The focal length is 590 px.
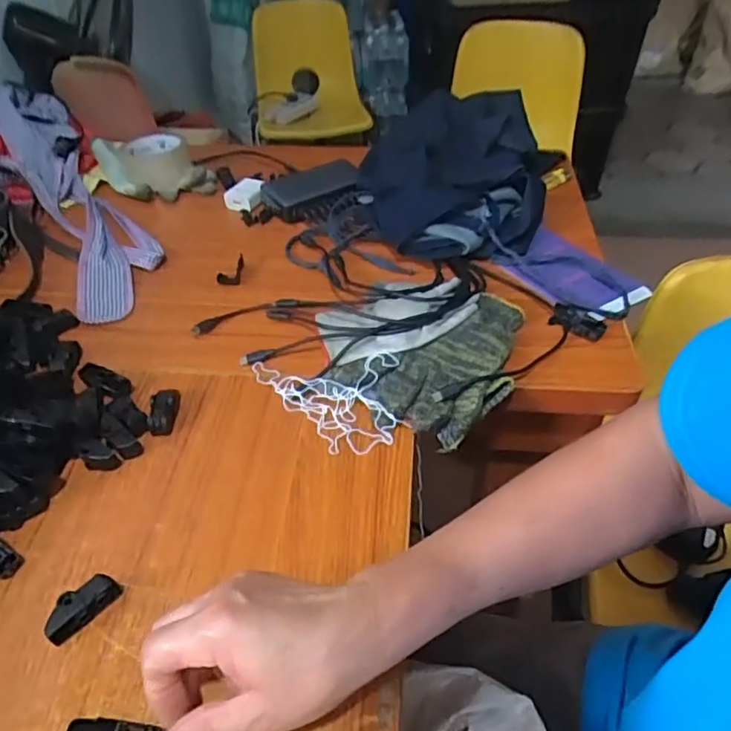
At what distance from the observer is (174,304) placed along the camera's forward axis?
0.614 meters

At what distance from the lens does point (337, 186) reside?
0.757 meters

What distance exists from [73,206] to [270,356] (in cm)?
40.5

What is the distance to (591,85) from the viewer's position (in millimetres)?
1831

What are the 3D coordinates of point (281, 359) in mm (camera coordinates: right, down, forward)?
(-78, -6, 550)

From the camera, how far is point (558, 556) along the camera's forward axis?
341mm

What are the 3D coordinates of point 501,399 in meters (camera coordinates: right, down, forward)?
(0.118, 0.029, 0.513)

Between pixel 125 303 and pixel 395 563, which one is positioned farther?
pixel 125 303

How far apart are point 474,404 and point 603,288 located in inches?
9.54

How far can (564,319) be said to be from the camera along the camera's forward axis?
1.938 ft

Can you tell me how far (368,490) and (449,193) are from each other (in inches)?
15.39

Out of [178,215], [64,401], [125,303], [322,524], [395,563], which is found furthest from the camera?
[178,215]

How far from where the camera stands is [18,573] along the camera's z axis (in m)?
0.405

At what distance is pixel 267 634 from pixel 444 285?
1.295ft

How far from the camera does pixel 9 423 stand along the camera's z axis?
0.438m

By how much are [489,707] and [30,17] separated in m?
1.545

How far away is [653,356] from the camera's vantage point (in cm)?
72.5

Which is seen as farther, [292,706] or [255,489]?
[255,489]

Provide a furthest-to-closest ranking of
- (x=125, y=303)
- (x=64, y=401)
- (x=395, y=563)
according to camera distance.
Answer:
(x=125, y=303) → (x=64, y=401) → (x=395, y=563)

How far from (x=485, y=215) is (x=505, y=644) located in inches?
17.52

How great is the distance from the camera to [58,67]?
1.245 meters

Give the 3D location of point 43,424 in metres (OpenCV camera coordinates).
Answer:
(-0.237, 0.043, 0.436)

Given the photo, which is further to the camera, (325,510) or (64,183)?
(64,183)
